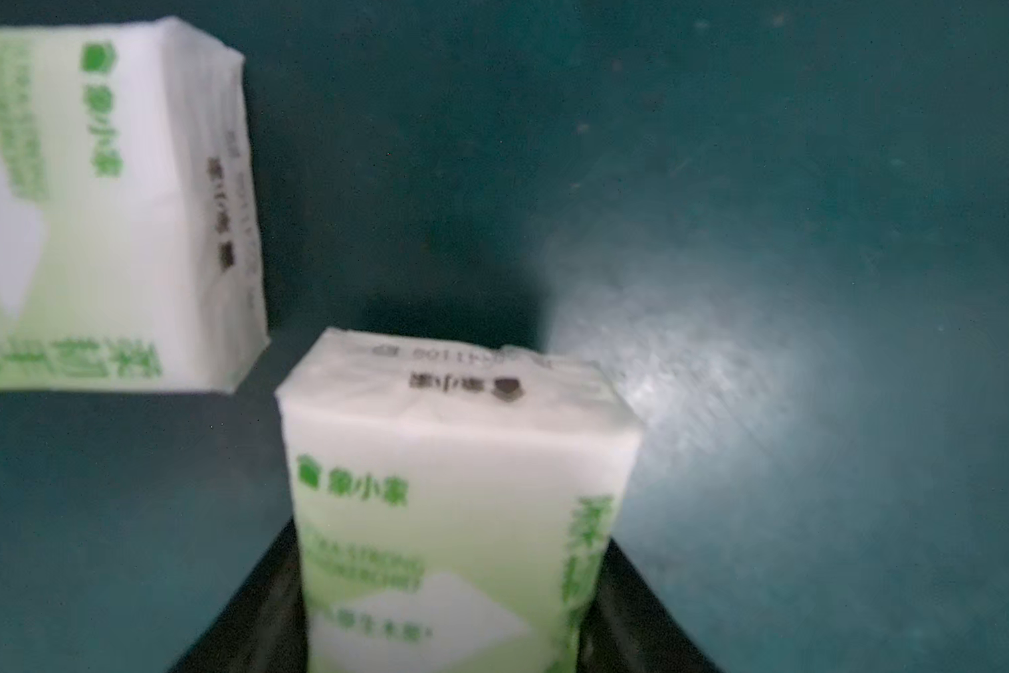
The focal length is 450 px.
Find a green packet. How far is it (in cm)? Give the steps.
Pixel: (457, 490)
Endpoints: (293, 505), (620, 505)
Span in pixels = 620 - 293 = 327 px
True span: about 4.5 cm
Depth = focal length * true span / span in pixels = 450 * 4.5 / 327 = 6.2 cm
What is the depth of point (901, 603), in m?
0.11
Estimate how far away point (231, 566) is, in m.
0.11
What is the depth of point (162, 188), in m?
0.06
